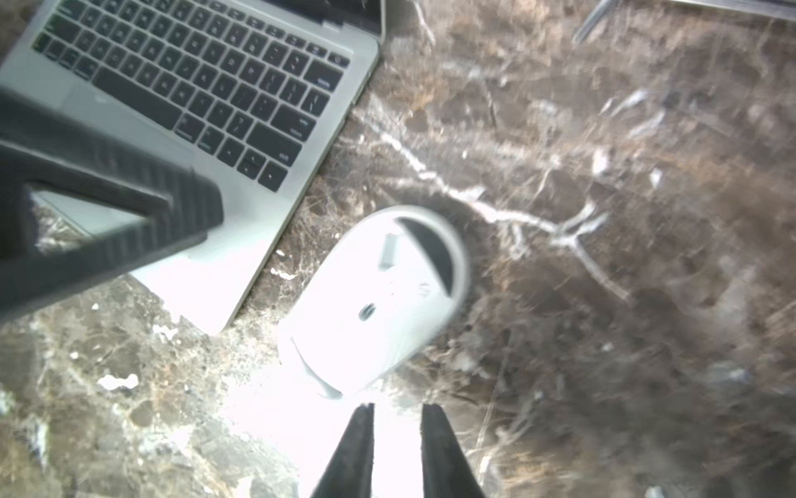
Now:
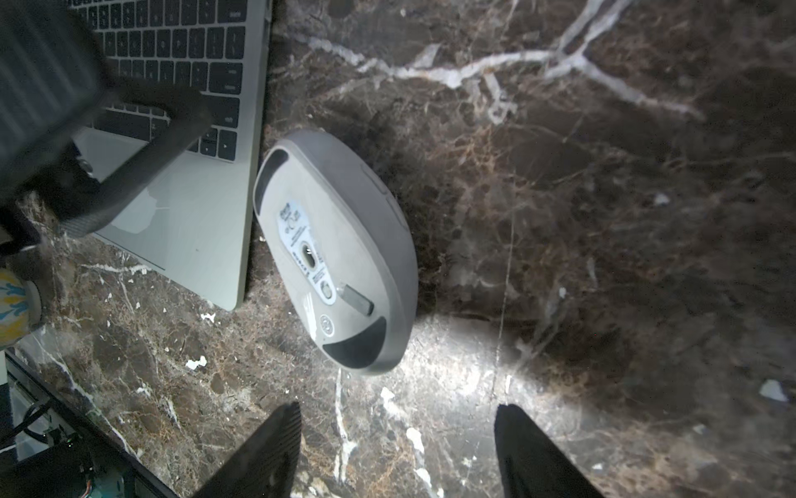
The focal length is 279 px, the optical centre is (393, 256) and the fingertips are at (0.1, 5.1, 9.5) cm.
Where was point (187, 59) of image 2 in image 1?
[255, 88]
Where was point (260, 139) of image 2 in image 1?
[308, 185]
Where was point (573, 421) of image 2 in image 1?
out of view
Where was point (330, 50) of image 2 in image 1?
[399, 149]
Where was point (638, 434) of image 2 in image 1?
out of view
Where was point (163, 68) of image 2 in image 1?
[223, 81]
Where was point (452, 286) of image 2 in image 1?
[454, 369]
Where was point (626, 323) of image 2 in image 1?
[576, 429]
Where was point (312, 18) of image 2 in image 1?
[390, 120]
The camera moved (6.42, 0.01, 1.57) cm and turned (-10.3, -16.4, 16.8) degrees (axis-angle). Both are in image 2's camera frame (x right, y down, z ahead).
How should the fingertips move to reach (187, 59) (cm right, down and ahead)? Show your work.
Match in image 1: (255, 88)
Lens distortion: small
With the camera's turn undone = (255, 88) rotated by (10.3, 16.4, -16.8) degrees = (286, 76)
Disparity in x = 286 − 187 = 99 px
Pixels from centre = 286 − 393 = -107 px
Depth = (focal length × move right − pixels from centre × move ahead) / disparity = (279 × 6.42 − (-107) × 1.57) / 99 = (1791.18 − (-167.99)) / 99 = 1959.17 / 99 = 19.8 cm
Right of the camera ≈ -14.7 cm
Down from the camera ≈ -13.0 cm
From the fingertips = (right, down, depth) − fingertips = (-14.7, -13.0, 19.8) − (0.1, 5.1, 9.5) = (-14.8, -18.1, 10.3) cm
Between the fingers? no
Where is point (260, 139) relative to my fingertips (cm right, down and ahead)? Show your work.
Match in image 1: (308, 185)
Lens distortion: small
With the camera's turn undone = (308, 185) rotated by (10.3, 16.4, -16.8) degrees = (363, 151)
Disparity in x = 363 − 260 = 103 px
Pixels from centre = 363 − 393 = -30 px
Depth = (focal length × move right − pixels from centre × move ahead) / disparity = (279 × 6.42 − (-30) × 1.57) / 103 = (1791.18 − (-47.1)) / 103 = 1838.28 / 103 = 17.8 cm
Right of the camera ≈ -8.6 cm
Down from the camera ≈ -7.0 cm
From the fingertips = (right, down, depth) − fingertips = (-8.6, -7.0, 17.8) − (0.1, 5.1, 9.5) = (-8.7, -12.1, 8.3) cm
Between the fingers? no
